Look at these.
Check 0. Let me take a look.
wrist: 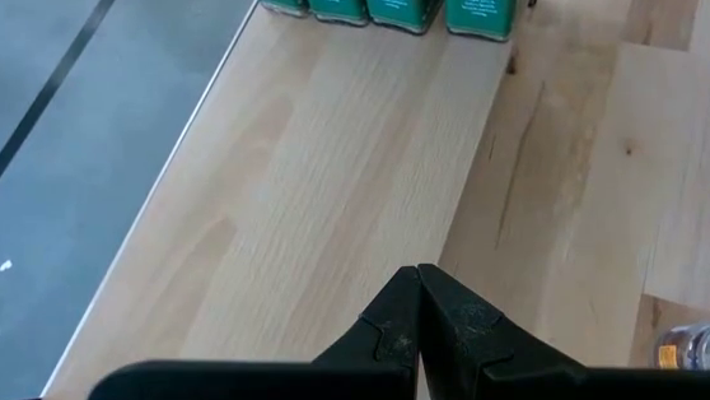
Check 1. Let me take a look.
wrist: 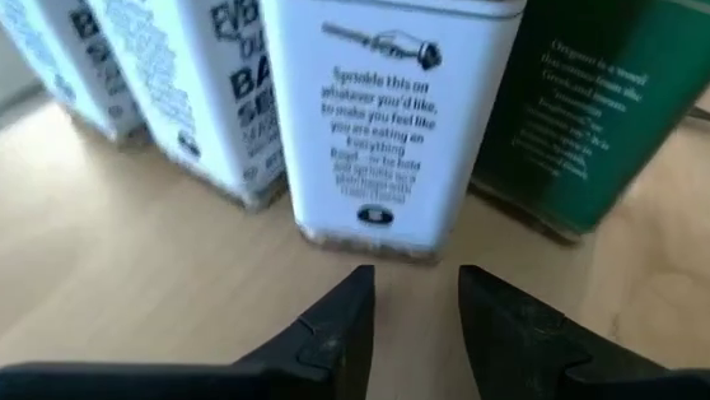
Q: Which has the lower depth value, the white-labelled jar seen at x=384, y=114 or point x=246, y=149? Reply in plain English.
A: Of the white-labelled jar seen at x=384, y=114 and point x=246, y=149, the one in front from the camera's view is the white-labelled jar seen at x=384, y=114.
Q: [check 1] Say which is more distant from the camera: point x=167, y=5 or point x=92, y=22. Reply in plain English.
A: For point x=167, y=5 versus point x=92, y=22, the deeper object is point x=92, y=22.
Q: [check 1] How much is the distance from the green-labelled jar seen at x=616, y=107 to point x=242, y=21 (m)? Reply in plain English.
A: In the real scene, the green-labelled jar seen at x=616, y=107 and point x=242, y=21 are separated by 0.08 m, point to point.
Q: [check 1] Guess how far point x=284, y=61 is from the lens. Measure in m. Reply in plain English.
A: The estimated depth of point x=284, y=61 from the camera is 0.07 m.
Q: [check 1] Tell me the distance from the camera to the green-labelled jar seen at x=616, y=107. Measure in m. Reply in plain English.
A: From where the picture was taken, the green-labelled jar seen at x=616, y=107 is about 0.09 m away.
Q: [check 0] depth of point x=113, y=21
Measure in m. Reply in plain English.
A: The depth of point x=113, y=21 is 1.69 m.
